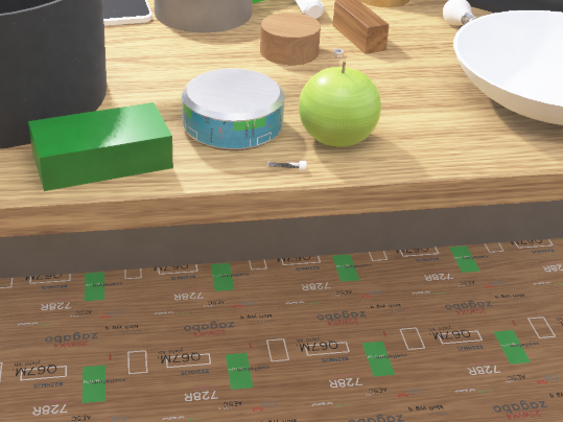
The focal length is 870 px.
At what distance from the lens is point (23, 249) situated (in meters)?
1.570

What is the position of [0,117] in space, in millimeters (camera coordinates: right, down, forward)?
(-221, -73, 672)

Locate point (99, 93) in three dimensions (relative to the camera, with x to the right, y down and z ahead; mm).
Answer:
(-158, -102, 745)

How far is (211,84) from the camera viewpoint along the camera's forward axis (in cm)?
72.0

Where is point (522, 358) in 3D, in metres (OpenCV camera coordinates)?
(0.409, 0.250, 1.506)

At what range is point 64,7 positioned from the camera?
656 millimetres

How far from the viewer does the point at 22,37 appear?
642mm

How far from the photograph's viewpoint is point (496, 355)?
1.509m

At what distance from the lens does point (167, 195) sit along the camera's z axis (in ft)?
2.133

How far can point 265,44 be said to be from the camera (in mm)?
829

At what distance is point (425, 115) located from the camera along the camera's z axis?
0.763m

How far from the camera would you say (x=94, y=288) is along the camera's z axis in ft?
5.221
